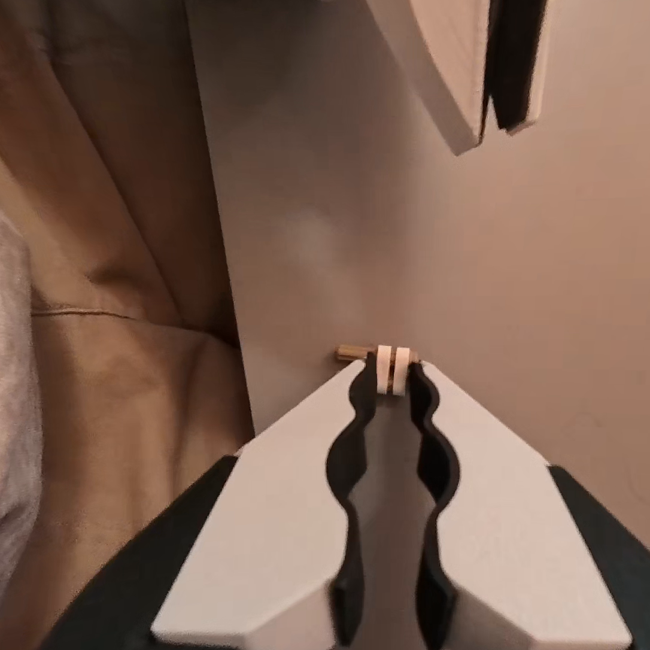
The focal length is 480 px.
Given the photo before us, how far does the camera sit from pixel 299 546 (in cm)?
7.3

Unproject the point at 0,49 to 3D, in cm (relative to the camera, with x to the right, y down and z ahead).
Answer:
(-10.9, -9.1, 20.5)

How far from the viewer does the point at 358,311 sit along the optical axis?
6.31 inches

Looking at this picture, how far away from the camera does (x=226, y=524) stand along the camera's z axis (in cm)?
7.9

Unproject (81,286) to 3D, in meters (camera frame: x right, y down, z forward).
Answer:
(-0.089, -0.011, 0.201)

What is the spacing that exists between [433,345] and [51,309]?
0.452 ft

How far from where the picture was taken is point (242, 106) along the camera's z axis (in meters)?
0.17

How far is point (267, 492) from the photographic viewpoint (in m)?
0.09

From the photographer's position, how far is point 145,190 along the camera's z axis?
21.4 centimetres

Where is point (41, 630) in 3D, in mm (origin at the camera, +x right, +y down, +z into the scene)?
(-101, 111, 173)

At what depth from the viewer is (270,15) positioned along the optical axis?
16.8 centimetres

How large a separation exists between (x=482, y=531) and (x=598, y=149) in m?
0.14

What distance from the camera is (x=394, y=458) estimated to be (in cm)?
15.6

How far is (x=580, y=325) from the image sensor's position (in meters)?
0.15
